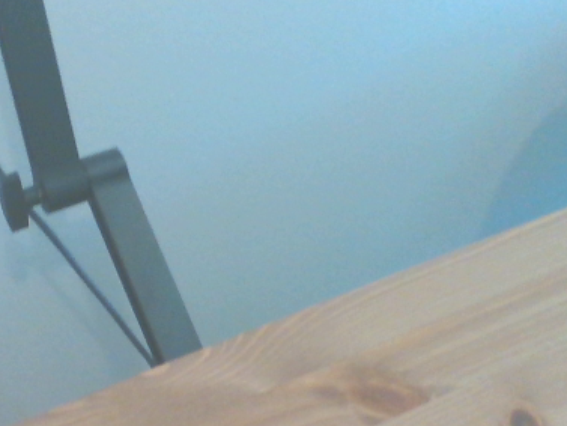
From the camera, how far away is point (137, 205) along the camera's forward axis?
1.866ft

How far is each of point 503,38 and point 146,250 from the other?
54.8 cm

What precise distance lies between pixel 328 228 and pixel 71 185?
0.451 metres

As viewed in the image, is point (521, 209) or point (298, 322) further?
point (521, 209)

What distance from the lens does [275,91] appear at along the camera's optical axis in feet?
2.766

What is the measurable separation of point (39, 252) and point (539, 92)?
1.898 ft

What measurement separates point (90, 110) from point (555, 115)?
56.7 centimetres

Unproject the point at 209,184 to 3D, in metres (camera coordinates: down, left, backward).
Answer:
(-0.027, 0.069, -0.855)

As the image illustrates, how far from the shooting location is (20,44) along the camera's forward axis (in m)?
0.526

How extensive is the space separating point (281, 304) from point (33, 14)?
1.732 ft

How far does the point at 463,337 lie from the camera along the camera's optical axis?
1.631 ft

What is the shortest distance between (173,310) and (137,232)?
0.179ft

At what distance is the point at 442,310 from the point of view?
516 millimetres

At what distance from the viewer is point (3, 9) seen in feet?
1.695

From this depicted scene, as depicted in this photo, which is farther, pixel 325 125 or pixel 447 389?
pixel 325 125

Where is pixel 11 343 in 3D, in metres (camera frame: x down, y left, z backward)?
(0.119, 0.247, -0.809)

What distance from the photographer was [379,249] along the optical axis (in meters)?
1.028

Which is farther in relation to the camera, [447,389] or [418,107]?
[418,107]

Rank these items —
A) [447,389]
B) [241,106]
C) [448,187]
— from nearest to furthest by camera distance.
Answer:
1. [447,389]
2. [241,106]
3. [448,187]

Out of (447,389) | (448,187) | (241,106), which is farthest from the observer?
(448,187)

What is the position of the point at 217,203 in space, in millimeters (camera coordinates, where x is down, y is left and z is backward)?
(-9, 63, -870)

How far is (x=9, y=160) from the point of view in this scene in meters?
0.722

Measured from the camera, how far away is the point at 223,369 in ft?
1.540
